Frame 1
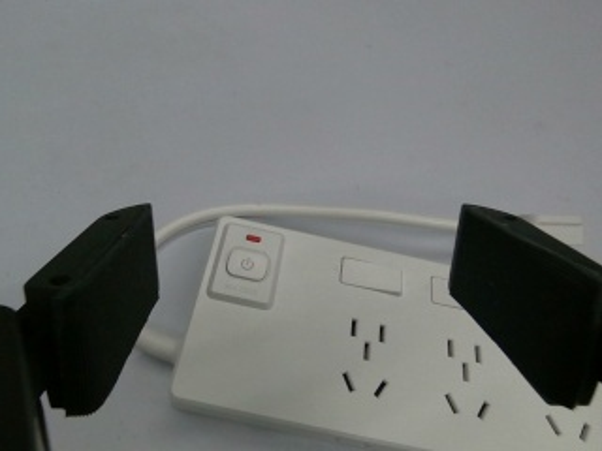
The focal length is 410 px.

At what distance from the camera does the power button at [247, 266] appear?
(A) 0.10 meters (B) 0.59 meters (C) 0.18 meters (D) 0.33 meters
C
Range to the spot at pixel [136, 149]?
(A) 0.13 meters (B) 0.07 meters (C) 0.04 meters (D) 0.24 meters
D
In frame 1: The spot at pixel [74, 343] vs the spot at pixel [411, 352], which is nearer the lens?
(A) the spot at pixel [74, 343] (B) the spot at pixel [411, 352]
A
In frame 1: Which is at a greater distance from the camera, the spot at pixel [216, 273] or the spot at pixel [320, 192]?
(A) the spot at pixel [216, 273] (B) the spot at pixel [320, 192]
B
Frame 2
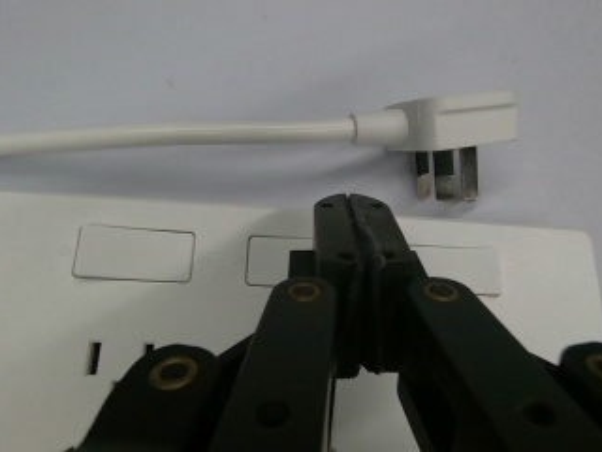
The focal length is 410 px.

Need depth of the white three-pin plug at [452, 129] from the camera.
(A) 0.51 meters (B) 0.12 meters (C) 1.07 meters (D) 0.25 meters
B
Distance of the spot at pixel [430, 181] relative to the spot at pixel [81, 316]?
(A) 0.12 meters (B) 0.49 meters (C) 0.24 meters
A
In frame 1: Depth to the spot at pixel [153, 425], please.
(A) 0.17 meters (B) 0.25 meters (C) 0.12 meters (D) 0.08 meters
A
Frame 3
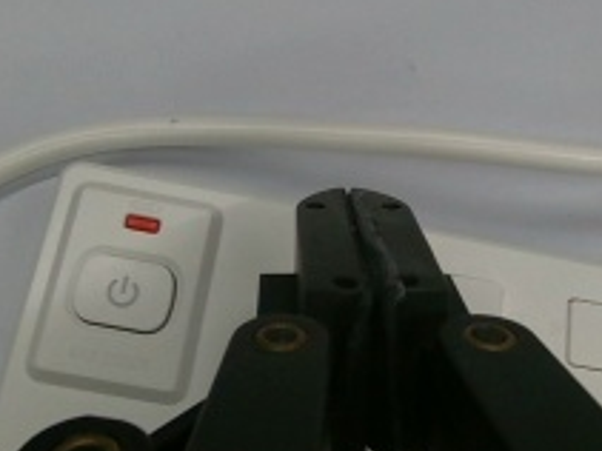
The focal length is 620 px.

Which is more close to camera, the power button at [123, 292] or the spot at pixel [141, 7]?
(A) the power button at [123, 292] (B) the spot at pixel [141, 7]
A
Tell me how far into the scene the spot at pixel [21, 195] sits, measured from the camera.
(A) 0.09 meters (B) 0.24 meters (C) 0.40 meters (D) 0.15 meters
D
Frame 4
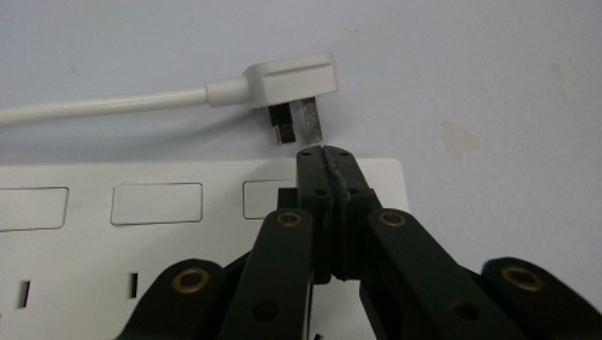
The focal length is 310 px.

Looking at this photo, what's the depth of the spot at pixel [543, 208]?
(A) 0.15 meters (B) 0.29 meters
A
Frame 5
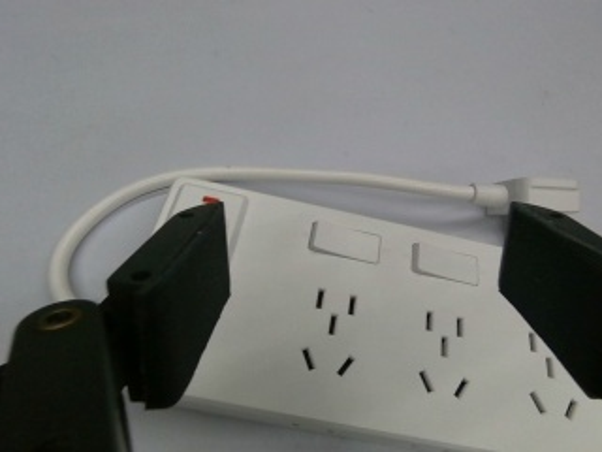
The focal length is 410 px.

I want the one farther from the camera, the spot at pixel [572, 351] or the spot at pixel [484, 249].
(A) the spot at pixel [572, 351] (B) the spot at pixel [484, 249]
B
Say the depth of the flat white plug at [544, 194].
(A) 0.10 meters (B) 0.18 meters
B
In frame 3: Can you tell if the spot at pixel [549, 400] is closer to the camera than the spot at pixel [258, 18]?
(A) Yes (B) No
A
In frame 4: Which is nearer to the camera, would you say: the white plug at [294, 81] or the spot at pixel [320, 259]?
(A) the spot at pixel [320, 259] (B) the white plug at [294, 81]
A
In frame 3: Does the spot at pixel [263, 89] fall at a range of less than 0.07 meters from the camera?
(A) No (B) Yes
A
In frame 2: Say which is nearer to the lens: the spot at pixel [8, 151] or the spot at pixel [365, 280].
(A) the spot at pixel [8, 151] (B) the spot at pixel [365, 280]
B
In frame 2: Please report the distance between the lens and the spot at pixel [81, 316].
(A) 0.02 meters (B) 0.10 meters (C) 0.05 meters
B
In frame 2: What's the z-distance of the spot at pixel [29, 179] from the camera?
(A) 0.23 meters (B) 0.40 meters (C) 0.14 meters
C
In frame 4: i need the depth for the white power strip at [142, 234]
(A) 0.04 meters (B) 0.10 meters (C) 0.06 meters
B
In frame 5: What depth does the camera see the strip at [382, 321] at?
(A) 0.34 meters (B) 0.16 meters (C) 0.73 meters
B
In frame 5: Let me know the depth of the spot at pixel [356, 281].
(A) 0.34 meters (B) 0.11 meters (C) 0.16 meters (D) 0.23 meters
C
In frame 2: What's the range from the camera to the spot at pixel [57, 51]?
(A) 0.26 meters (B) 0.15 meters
B
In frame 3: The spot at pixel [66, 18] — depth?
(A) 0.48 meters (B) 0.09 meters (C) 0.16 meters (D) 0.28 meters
C
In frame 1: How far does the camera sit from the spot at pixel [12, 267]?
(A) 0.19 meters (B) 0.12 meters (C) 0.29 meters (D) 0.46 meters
A
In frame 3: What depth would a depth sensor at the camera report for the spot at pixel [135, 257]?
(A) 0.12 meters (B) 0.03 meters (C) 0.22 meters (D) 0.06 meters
A
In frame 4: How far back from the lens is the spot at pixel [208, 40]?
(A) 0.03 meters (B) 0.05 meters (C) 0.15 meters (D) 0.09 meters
C
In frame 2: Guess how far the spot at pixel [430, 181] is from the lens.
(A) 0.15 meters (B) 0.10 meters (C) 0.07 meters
A
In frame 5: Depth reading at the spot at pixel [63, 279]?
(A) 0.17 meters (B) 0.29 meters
A
